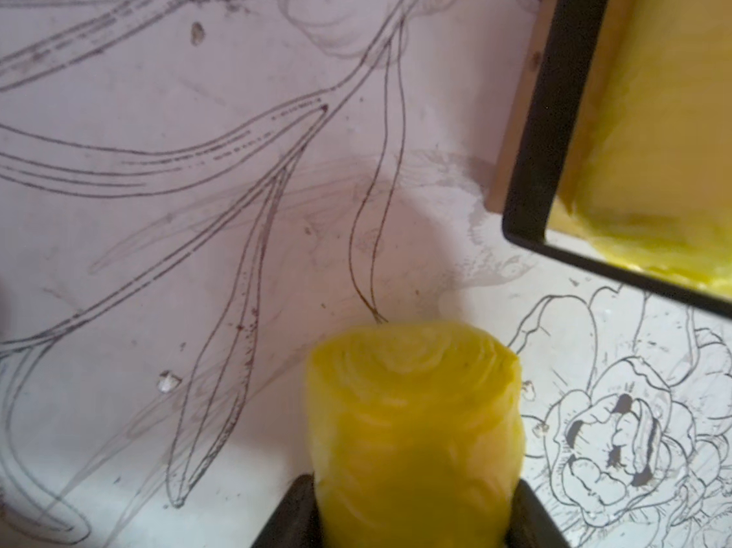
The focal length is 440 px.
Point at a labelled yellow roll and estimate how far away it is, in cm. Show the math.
Position in the image: (439, 534)
Edge pixels: (316, 492), (516, 484)
Apparent size = sqrt((516 - 316)^2 + (492 - 484)^2) = 200 px
Actual size: about 3.5 cm
Depth = focal length * actual size / apparent size = 440 * 3.5 / 200 = 7.7 cm
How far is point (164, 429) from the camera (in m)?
0.10
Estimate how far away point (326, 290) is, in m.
0.10
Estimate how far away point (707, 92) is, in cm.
6.7
